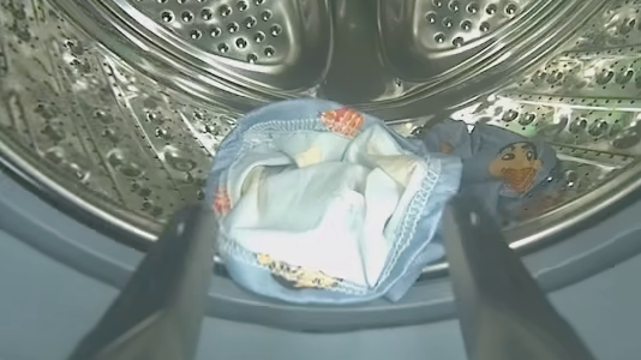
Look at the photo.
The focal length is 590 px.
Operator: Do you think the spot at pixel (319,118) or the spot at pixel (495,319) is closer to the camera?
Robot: the spot at pixel (495,319)
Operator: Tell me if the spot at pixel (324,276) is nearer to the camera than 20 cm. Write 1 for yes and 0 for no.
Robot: 0
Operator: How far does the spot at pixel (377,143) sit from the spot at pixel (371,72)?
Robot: 25.0 cm
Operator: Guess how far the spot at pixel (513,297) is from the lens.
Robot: 8.1 cm
